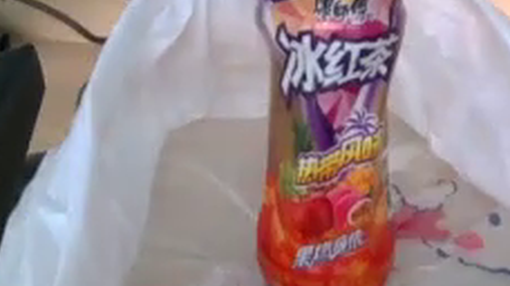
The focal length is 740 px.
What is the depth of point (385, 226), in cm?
33.8
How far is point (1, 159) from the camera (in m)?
0.103
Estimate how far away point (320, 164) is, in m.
0.313
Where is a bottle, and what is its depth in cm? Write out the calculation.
Pixel: (332, 50)
Endpoints: (271, 56), (397, 56)
Apparent span = 397 - 271 = 126 px
Real span ≈ 5.1 cm
Distance from the camera = focal length × real span / apparent span = 740 × 5.1 / 126 = 30.0 cm
